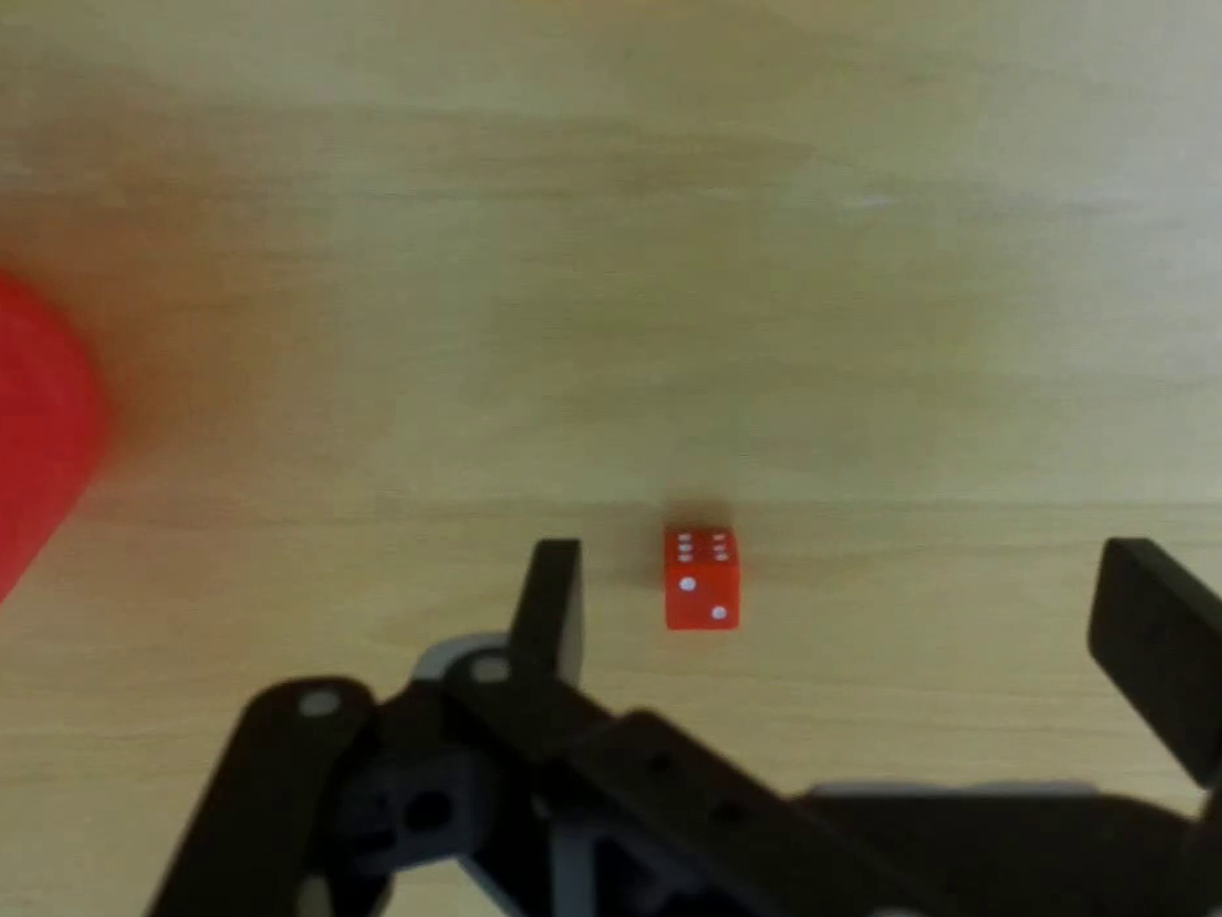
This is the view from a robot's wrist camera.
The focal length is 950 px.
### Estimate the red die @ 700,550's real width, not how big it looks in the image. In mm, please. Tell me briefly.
The true width of the red die @ 700,550 is 15 millimetres.

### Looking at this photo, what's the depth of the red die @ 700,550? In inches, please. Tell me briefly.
In camera coordinates, the red die @ 700,550 has a depth of 7.6 inches.

